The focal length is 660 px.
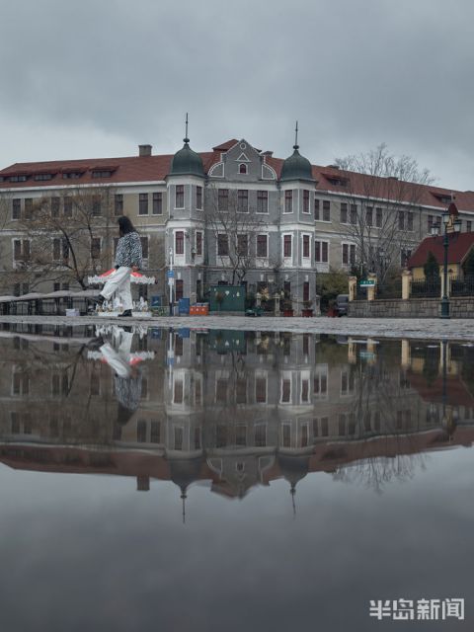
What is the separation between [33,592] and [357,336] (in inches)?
712

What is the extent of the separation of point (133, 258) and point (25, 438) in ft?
94.1

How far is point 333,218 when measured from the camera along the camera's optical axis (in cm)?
6812

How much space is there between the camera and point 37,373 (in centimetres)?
877

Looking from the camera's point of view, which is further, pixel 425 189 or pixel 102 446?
pixel 425 189

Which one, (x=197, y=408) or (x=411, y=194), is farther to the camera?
(x=411, y=194)

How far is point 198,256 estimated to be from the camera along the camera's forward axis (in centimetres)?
6025

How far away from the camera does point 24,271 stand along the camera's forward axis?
179 ft

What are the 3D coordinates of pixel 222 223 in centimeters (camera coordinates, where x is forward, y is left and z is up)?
(5903, 128, 828)

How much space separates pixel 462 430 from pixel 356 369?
14.6 ft

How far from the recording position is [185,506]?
3.16 meters

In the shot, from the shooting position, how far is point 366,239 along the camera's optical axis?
223 ft

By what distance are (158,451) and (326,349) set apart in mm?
10196

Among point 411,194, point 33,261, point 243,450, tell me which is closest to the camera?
point 243,450

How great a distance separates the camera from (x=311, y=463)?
398 centimetres

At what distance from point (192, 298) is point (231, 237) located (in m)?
6.58

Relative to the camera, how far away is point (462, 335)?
743 inches

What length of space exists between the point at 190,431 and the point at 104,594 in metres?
2.66

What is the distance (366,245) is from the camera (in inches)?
2589

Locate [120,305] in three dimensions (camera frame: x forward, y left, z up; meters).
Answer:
(35.75, 6.30, 0.56)

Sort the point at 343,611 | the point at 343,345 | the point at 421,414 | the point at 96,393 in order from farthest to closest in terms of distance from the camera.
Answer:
the point at 343,345 > the point at 96,393 > the point at 421,414 > the point at 343,611

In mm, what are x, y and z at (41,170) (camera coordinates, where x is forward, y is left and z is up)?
(66812, 19790, 14780)

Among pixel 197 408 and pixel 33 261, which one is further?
pixel 33 261
